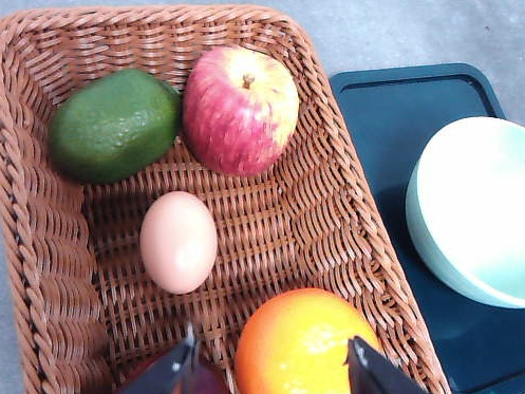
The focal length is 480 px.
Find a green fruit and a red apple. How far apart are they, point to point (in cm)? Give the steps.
Green fruit: at (117, 126), depth ≈ 26.3 cm
Red apple: at (241, 100), depth ≈ 26.8 cm
Difference in the image plane ≈ 6.9 cm
Depth difference = 26.8 − 26.3 = 0.5 cm
Total distance = √(difference in the image plane² + depth difference²) = √(6.9² + 0.5²) = 6.9 cm
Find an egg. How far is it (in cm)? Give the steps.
Pixel: (177, 232)
Edge pixels: (178, 191), (178, 294)
Size in pixels = 294 − 191 = 103 px
True size ≈ 5.9 cm
Depth = focal length × true size / size in pixels = 480 × 5.9 / 103 = 27.5 cm
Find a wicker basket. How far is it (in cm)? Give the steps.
Pixel: (300, 224)
Edge pixels: (185, 6), (235, 393)
Size in pixels = √((235 − 185)² + (393 − 6)²) = 390 px
True size ≈ 24.0 cm
Depth = focal length × true size / size in pixels = 480 × 24.0 / 390 = 29.5 cm
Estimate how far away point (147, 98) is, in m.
0.274
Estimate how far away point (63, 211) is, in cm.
27.0
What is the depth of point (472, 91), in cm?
43.4
